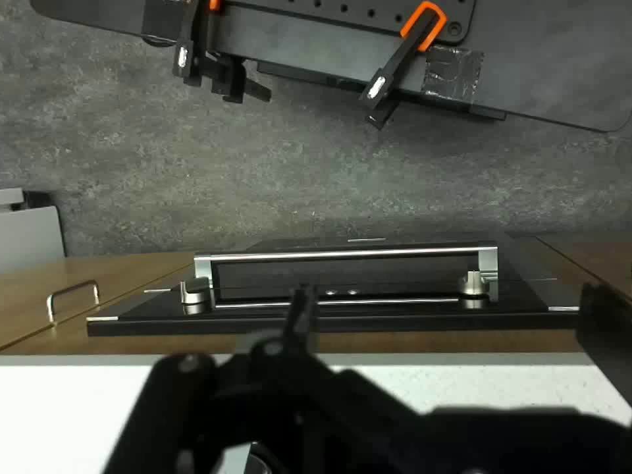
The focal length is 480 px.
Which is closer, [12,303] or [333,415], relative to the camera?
[333,415]

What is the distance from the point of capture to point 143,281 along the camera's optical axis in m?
0.970

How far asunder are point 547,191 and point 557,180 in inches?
1.37

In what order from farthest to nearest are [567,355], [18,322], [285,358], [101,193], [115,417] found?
[101,193]
[18,322]
[115,417]
[567,355]
[285,358]

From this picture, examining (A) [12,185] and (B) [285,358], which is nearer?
(B) [285,358]

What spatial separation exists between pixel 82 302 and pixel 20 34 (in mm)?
970

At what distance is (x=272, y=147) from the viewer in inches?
50.74

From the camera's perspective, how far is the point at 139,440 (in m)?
0.089

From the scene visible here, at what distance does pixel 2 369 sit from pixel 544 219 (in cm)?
110.6

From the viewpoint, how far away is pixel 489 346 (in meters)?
0.464

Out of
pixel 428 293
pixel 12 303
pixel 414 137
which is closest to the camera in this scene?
pixel 428 293

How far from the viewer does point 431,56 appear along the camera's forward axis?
0.430 m

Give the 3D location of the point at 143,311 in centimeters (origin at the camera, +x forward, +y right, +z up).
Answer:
(64.5, -22.1, -9.7)

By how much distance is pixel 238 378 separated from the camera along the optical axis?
114 millimetres

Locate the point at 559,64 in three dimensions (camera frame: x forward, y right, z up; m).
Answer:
(0.416, 0.218, 0.154)

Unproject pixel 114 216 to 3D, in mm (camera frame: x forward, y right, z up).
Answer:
(1435, -574, 59)

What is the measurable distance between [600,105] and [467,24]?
0.458 feet

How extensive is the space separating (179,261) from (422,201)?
61.6 cm

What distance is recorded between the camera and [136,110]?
1.354m

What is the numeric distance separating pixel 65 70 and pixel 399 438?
1.546 meters

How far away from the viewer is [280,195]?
130.7 cm

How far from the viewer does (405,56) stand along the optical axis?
1.368 feet

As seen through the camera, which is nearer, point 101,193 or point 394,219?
point 394,219
